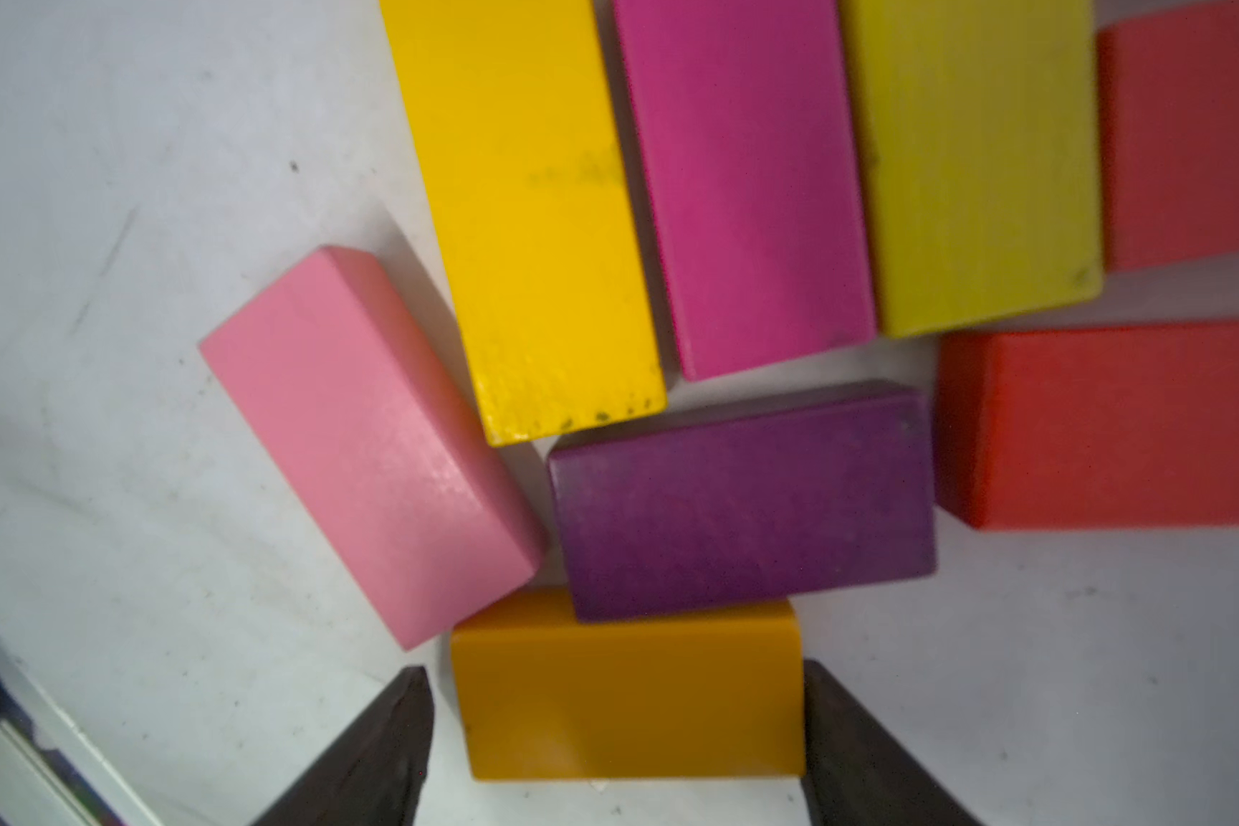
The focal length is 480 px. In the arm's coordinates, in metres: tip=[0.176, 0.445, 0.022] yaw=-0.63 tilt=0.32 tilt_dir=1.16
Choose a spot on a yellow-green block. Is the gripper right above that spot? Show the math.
Yellow-green block: at (984, 159)
Where the gripper would land: (608, 692)
Gap right in the image ≈ 0.052 m
Gap up in the image ≈ 0.087 m
Image right, in the arm's axes = (cos(yaw), sin(yaw)) = (cos(-0.63), sin(-0.63)) = (0.808, -0.589)
Image up, in the arm's axes = (-sin(yaw), cos(yaw)) = (0.589, 0.808)
Move = gap right × image right + gap up × image up = 0.052 × (0.808, -0.589) + 0.087 × (0.589, 0.808) = (0.093, 0.040) m
New position = tip + move = (0.176, 0.445) + (0.093, 0.040) = (0.269, 0.485) m
Distance to move = √(0.093² + 0.040²) = 0.101 m
Lined up (within 0.02 m)? 0.101 ≥ 0.02, so no
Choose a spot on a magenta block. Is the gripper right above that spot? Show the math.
Magenta block: at (745, 181)
Where the gripper would land: (608, 692)
Gap right in the image ≈ 0.020 m
Gap up in the image ≈ 0.084 m
Image right, in the arm's axes = (cos(yaw), sin(yaw)) = (cos(-0.63), sin(-0.63)) = (0.808, -0.589)
Image up, in the arm's axes = (-sin(yaw), cos(yaw)) = (0.589, 0.808)
Move = gap right × image right + gap up × image up = 0.020 × (0.808, -0.589) + 0.084 × (0.589, 0.808) = (0.066, 0.056) m
New position = tip + move = (0.176, 0.445) + (0.066, 0.056) = (0.242, 0.501) m
Distance to move = √(0.066² + 0.056²) = 0.087 m
Lined up (within 0.02 m)? 0.087 ≥ 0.02, so no
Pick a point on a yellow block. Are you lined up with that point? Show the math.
Yellow block: at (529, 218)
Where the gripper would land: (608, 692)
Gap right in the image ≈ -0.010 m
Gap up in the image ≈ 0.080 m
Image right, in the arm's axes = (cos(yaw), sin(yaw)) = (cos(-0.63), sin(-0.63)) = (0.808, -0.589)
Image up, in the arm's axes = (-sin(yaw), cos(yaw)) = (0.589, 0.808)
Move = gap right × image right + gap up × image up = -0.010 × (0.808, -0.589) + 0.080 × (0.589, 0.808) = (0.039, 0.071) m
New position = tip + move = (0.176, 0.445) + (0.039, 0.071) = (0.215, 0.516) m
Distance to move = √(0.039² + 0.071²) = 0.081 m
Lined up (within 0.02 m)? 0.081 ≥ 0.02, so no
